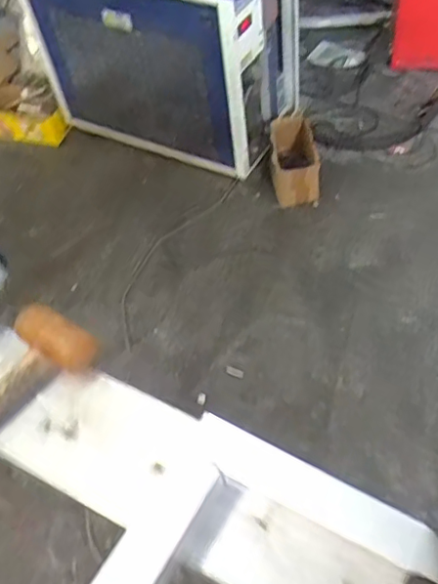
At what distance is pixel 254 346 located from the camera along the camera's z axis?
155.1 cm

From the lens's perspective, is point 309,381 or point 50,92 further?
point 50,92

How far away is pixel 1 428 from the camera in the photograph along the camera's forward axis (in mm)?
777

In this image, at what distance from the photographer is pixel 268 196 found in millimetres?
1798

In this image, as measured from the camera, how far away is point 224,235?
5.905ft

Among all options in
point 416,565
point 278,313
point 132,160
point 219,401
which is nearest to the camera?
point 416,565

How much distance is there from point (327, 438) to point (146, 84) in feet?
3.585

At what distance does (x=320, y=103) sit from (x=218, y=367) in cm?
104.2

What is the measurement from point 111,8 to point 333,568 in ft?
4.644

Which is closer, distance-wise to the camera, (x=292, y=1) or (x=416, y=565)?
(x=416, y=565)

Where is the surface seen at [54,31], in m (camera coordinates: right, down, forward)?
(-0.471, -0.747, 1.729)

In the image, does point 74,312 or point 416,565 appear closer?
point 416,565

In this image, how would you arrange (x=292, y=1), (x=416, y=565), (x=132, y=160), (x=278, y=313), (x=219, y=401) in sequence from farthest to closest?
(x=132, y=160) → (x=292, y=1) → (x=278, y=313) → (x=219, y=401) → (x=416, y=565)

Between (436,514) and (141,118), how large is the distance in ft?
5.039

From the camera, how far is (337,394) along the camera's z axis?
4.712 feet

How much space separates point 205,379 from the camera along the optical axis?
4.860ft

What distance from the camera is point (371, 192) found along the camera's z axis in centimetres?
181.1

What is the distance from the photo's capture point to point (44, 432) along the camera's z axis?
76.4 centimetres

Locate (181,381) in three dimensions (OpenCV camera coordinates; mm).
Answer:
(-91, 218, 1451)

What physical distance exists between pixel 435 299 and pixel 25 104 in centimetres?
145.0

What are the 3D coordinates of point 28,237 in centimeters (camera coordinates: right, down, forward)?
(-60.9, -17.4, 194.2)

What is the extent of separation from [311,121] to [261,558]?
1.556 metres

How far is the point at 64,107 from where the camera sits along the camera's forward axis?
1.964 metres
